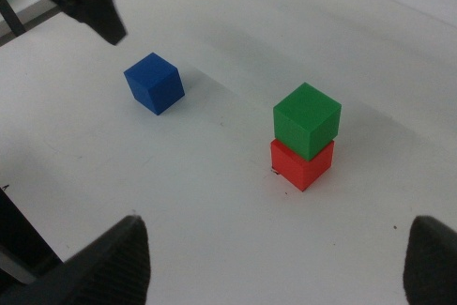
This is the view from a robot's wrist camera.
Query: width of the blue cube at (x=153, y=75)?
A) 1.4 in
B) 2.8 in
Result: B)
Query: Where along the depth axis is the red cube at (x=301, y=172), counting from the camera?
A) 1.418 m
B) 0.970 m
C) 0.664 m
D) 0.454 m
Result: D)
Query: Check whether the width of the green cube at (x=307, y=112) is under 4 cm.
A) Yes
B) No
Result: B)
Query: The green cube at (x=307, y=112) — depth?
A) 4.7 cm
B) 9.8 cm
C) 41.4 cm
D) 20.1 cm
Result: C)
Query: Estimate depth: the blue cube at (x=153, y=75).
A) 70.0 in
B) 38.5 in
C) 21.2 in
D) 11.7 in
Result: C)
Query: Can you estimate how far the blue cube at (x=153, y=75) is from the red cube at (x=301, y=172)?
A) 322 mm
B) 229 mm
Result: B)
